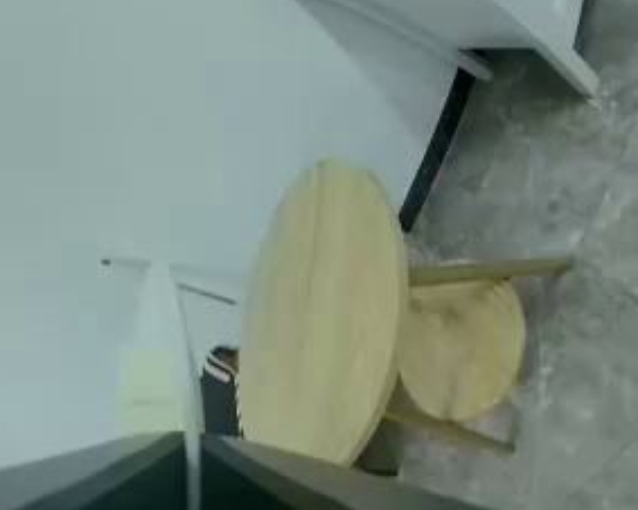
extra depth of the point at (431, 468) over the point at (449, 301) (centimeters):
21.9
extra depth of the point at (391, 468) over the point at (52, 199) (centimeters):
32.1
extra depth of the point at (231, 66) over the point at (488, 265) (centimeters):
20.5
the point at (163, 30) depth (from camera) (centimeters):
77.1
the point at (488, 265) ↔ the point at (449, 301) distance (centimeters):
16.6
